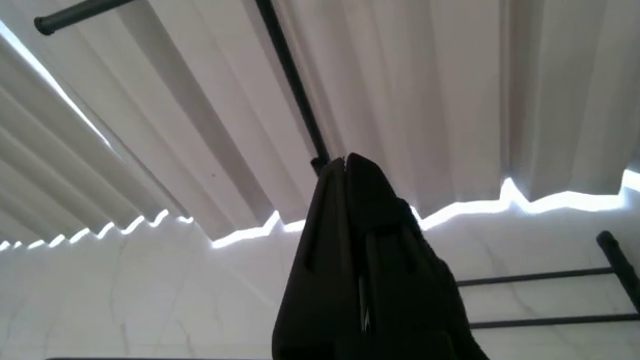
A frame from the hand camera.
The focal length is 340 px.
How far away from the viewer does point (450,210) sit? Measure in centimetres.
Looks like 136.6 cm.
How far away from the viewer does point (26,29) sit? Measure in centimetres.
Looks like 105.4 cm.
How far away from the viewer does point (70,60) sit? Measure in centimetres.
Looks like 111.4 cm.
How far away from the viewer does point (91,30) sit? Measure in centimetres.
Looks like 100.6 cm.
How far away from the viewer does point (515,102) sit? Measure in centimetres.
Looks like 106.2 cm.
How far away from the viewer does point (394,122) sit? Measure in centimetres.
Looks like 117.1 cm.
